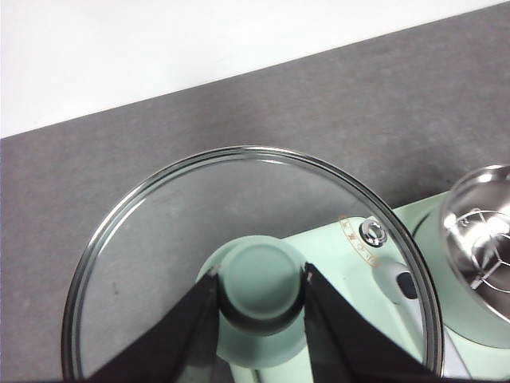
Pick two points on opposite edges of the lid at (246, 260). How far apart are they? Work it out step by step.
Physical span ≈ 15.0 cm
Opposite edges: (79, 263), (421, 258)
Span in the image = √((421 − 79)² + (263 − 258)²) = 342 px
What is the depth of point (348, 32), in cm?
59.9
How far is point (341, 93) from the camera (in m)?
0.57
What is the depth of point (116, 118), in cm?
55.9
